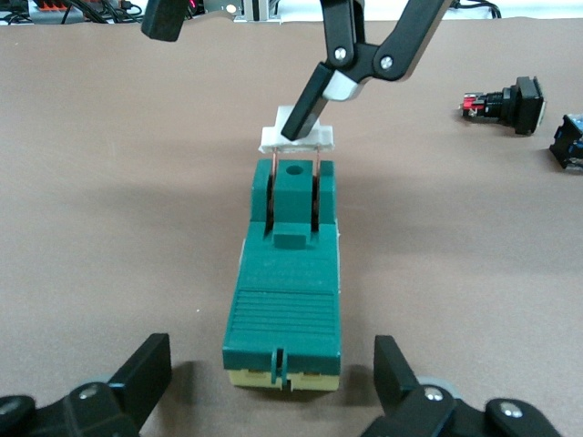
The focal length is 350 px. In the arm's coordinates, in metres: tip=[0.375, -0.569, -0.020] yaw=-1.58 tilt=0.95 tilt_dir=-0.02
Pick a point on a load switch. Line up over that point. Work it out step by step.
Load switch: at (286, 283)
Where the gripper would land: (272, 355)
Error right in the picture: about 0.008 m
Error up in the picture: about 0.009 m
Picture right, in the arm's axes = (cos(yaw), sin(yaw)) = (cos(-1.58), sin(-1.58)) = (-0.009, -1.000)
Picture up, in the arm's axes = (-sin(yaw), cos(yaw)) = (1.000, -0.009)
Move = error right * picture right + error up * picture up = 0.008 * (-0.009, -1.000) + 0.009 * (1.000, -0.009) = (0.009, -0.008) m
New position = tip + move = (0.375, -0.569) + (0.009, -0.008) = (0.384, -0.577) m
Length of the move = sqrt(0.009^2 + (-0.008)^2) = 0.012 m
Lined up already (within 0.02 m)? 0.012 < 0.02, so yes
